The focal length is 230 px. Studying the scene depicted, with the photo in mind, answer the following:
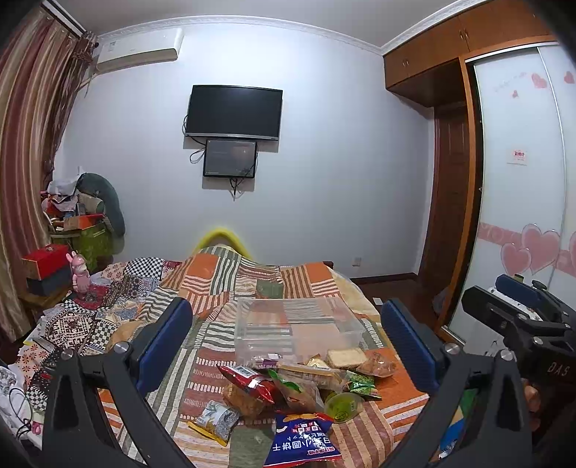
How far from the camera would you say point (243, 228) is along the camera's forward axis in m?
1.822

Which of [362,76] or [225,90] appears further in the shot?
[362,76]

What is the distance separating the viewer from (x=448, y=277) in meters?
1.810

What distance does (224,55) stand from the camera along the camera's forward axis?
4.716ft

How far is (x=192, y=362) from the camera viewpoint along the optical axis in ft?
1.213

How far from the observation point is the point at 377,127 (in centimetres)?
189.1

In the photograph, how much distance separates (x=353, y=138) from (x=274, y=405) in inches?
80.14

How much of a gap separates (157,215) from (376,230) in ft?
6.592

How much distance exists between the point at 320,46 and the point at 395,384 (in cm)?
240.6

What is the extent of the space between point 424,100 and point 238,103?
6.342 feet

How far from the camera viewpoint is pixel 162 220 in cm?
164.0

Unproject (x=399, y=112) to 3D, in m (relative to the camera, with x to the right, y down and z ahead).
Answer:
(1.159, -1.270, 1.909)

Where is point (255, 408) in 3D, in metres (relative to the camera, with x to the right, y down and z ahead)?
(-0.047, 0.254, 0.257)

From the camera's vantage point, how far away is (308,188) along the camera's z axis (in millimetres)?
1872

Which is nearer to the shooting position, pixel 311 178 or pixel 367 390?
pixel 367 390

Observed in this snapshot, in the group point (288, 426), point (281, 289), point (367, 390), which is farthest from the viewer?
point (281, 289)

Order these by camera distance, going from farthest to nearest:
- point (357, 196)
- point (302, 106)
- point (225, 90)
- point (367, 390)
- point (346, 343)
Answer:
point (357, 196) > point (302, 106) > point (225, 90) > point (346, 343) > point (367, 390)

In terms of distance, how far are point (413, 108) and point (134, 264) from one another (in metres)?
2.861

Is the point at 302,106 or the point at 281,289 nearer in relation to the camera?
the point at 281,289

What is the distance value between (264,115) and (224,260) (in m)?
1.191

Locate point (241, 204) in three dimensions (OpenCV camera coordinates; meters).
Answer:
(-0.367, -0.237, 1.773)

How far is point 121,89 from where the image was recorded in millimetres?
1275

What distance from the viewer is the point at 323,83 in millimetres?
1685
